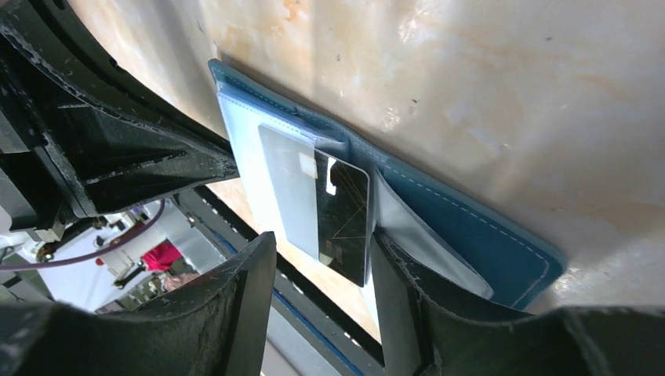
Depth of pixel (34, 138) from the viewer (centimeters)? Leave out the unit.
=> 13.8
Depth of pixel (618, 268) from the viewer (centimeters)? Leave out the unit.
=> 8.2
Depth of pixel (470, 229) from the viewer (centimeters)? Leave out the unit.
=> 10.6
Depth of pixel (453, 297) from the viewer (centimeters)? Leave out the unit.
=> 7.9
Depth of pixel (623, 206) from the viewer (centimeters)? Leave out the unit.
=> 7.3
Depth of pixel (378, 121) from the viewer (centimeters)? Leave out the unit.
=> 11.1
